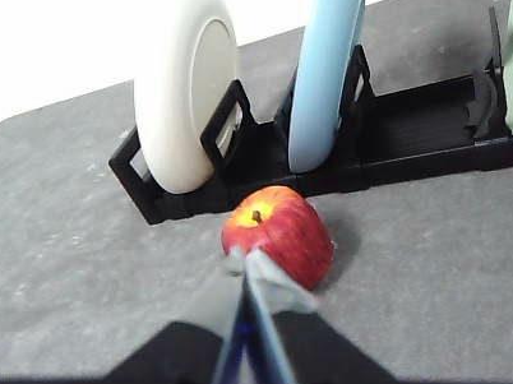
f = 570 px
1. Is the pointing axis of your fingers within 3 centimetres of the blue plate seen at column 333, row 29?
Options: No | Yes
No
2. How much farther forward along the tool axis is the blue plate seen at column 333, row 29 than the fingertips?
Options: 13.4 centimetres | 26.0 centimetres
26.0 centimetres
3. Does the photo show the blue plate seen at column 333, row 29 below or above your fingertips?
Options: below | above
above
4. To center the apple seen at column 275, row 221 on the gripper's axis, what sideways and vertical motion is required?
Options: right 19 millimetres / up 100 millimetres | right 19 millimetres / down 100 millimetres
right 19 millimetres / down 100 millimetres
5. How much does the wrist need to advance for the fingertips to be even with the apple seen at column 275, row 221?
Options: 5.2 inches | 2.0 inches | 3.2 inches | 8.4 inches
8.4 inches
